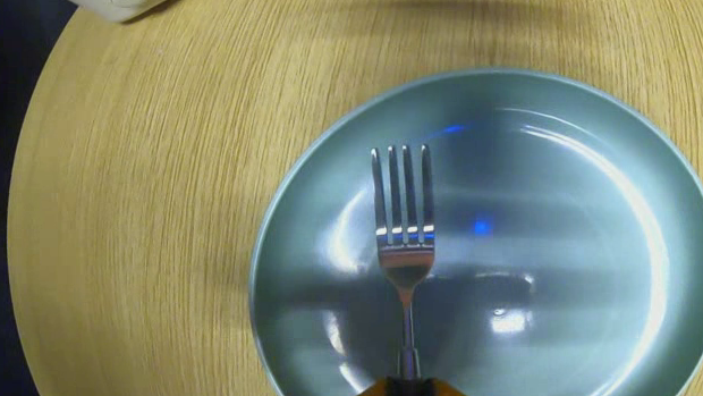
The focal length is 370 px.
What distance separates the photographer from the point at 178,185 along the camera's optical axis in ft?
0.648

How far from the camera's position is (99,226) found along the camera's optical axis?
0.212 m

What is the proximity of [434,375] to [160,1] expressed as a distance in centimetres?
33.2

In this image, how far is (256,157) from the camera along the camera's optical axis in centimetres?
18.7

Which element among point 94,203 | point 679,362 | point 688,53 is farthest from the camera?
point 94,203

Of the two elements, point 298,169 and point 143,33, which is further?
point 143,33

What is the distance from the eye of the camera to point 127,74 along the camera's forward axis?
22.1 centimetres

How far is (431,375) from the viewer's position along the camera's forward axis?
14.9 centimetres

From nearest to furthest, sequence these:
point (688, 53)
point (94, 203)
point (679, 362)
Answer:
1. point (679, 362)
2. point (688, 53)
3. point (94, 203)

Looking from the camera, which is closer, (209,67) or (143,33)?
(209,67)

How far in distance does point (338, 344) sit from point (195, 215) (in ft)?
0.358

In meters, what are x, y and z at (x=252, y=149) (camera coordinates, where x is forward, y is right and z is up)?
(0.188, -0.052, 0.030)

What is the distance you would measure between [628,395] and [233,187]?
234 mm

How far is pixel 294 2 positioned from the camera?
0.194 metres

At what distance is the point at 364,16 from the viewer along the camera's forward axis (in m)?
0.182

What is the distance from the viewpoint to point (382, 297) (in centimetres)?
15.9

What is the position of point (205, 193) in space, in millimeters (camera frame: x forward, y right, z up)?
(192, -80, 4)

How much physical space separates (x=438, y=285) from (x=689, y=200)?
12.3 cm

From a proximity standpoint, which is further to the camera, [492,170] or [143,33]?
[143,33]

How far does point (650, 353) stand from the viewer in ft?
0.387

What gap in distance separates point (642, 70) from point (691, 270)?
0.123m

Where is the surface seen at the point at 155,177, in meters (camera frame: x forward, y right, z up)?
(0.202, -0.118, 0.017)

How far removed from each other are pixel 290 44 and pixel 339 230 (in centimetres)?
12.1
